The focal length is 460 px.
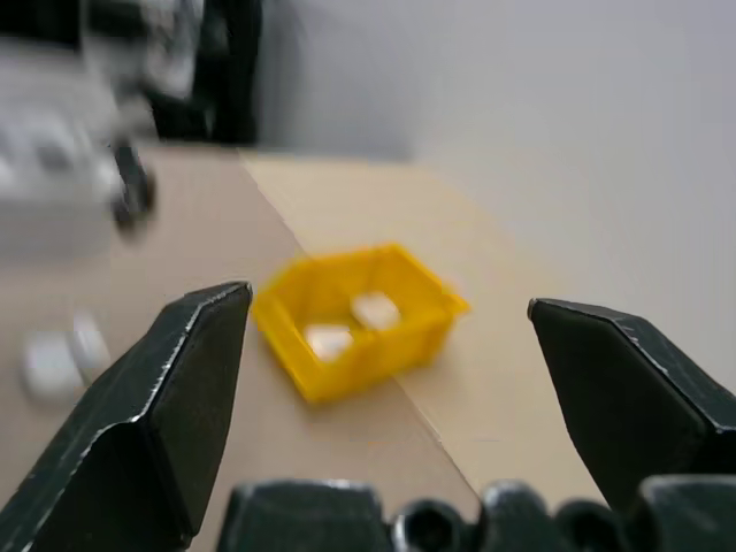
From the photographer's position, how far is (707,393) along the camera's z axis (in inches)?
2.34

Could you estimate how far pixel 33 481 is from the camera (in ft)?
0.167

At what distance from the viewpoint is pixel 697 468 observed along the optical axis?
5.8cm

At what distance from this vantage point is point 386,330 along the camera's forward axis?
367mm

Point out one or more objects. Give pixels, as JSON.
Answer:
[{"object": "yellow bin", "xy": [397, 332]}, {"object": "tan counter", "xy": [505, 390]}]

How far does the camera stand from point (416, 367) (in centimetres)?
45.7

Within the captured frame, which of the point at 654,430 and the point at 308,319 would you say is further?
the point at 308,319

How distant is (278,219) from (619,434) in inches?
24.04

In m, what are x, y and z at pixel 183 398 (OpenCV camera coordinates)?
(-0.025, 0.017, 0.063)

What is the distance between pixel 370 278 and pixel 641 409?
411 millimetres

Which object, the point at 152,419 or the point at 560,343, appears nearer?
the point at 152,419

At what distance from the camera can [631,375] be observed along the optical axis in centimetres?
6.8

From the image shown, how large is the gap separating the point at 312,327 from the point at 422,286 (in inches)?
4.71

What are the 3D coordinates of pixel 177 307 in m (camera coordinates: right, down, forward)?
(-0.031, 0.006, 0.075)

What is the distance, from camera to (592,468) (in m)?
0.079

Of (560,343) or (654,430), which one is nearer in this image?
(654,430)

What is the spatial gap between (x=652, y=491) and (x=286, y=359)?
1.158ft

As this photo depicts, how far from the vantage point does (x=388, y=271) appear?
0.488 metres
